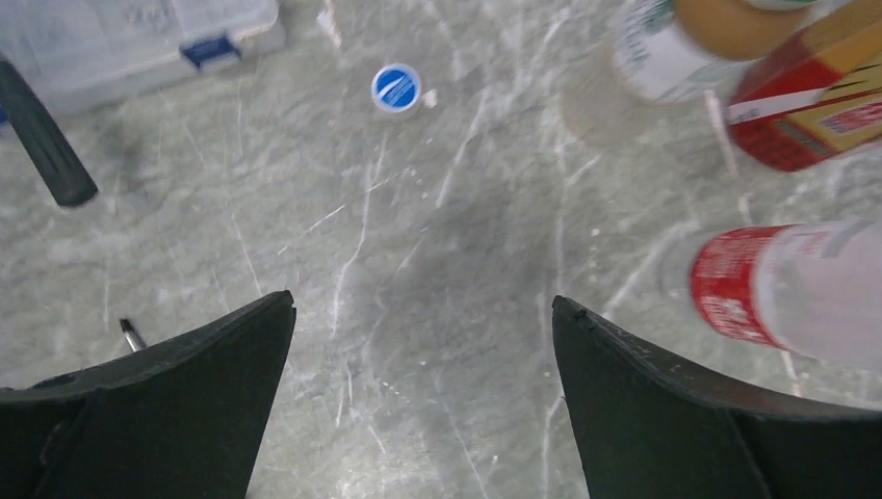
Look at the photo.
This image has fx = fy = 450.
* **left or right from the fingertips to the blue-white cap:** Left
* **fingertip approach offset of the bottle at pixel (x=779, y=283):** 0.03 metres
* **lateral correction for the bottle at pixel (x=779, y=283):** Right
* **tool tip to the blue-white cap along axis:** 0.16 metres
